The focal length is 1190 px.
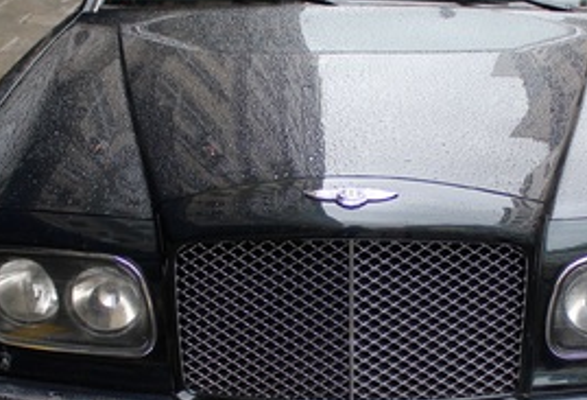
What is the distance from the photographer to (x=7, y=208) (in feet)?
8.13

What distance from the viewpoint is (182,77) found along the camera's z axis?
2.93 metres

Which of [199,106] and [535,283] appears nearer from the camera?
[535,283]

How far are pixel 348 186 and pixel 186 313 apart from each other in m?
0.41

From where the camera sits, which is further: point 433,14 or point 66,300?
point 433,14

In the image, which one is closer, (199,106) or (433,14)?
(199,106)

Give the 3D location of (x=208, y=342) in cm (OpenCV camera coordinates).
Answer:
(-17, 28, 238)

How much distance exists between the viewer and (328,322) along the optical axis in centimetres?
234

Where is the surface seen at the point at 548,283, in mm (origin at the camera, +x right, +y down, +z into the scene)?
(502, 163, 2312)

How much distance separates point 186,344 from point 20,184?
0.50 m

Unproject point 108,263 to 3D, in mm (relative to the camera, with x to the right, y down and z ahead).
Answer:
(-367, 126, 2389)

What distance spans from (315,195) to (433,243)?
9.8 inches

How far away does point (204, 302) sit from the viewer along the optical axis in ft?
7.77

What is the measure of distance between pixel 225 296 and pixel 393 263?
339 millimetres

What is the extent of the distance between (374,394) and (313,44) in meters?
1.12

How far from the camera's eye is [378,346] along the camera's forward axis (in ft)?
7.69

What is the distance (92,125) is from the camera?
8.98 feet

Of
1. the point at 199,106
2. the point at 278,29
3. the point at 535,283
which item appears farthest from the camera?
the point at 278,29

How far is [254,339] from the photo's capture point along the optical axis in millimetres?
2362

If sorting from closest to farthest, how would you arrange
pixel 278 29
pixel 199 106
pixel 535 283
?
pixel 535 283, pixel 199 106, pixel 278 29

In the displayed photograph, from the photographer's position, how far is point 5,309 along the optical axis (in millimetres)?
2486

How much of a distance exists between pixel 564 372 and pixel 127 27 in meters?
1.69

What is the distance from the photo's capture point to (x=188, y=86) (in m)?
2.87
